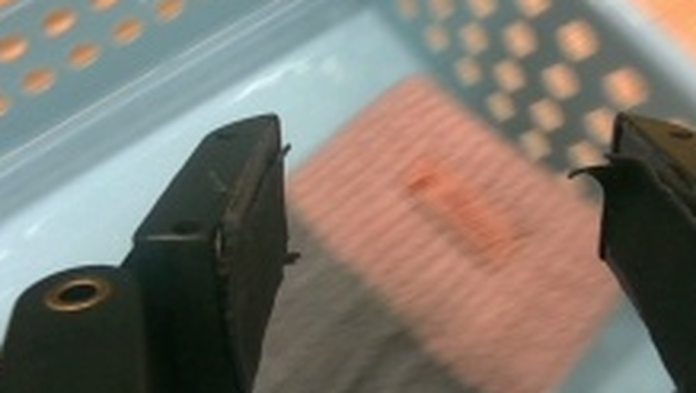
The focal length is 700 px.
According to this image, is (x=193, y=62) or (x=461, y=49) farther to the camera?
(x=193, y=62)

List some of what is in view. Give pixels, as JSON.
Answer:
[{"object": "pink cloth", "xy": [474, 231]}]

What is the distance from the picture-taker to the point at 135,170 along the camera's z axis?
22.5cm

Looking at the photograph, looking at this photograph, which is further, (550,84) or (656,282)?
(550,84)

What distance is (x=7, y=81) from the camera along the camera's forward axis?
0.675 ft

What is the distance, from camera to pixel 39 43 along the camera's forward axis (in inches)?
7.96

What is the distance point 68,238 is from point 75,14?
0.067 m

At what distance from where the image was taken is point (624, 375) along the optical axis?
0.609ft

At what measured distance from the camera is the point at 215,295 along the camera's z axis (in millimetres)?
79

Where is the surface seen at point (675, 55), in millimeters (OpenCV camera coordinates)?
(63, -27, 128)

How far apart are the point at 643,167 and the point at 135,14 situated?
0.546 ft

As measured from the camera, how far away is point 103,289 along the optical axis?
0.075 metres

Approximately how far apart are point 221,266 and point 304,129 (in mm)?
150

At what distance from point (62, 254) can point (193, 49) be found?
77mm

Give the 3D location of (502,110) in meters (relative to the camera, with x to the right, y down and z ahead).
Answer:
(0.045, -0.025, 0.196)

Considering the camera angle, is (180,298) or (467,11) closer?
(180,298)

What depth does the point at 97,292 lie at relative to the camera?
75 mm

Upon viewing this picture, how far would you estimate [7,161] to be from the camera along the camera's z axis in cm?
22.5
